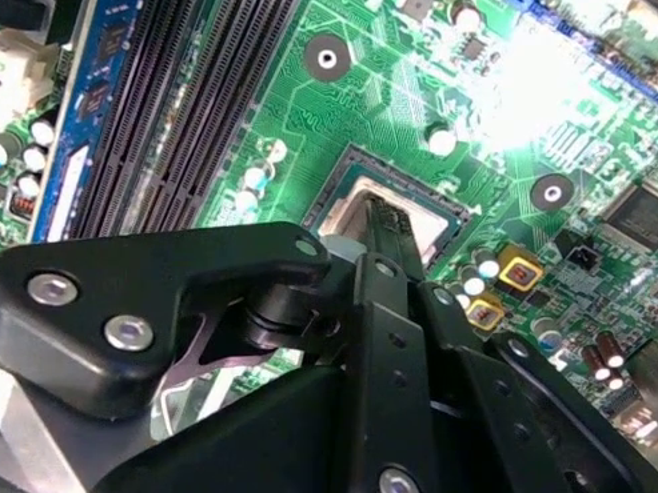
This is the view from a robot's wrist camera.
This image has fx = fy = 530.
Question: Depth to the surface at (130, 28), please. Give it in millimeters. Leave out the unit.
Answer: 128

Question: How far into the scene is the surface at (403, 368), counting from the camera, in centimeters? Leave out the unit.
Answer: 8.4

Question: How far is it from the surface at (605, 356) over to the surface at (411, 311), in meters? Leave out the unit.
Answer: 0.093

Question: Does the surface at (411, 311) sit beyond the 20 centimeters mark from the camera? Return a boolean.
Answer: false

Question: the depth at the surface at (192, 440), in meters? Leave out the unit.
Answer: 0.063

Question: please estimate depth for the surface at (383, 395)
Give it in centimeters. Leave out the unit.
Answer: 7.6

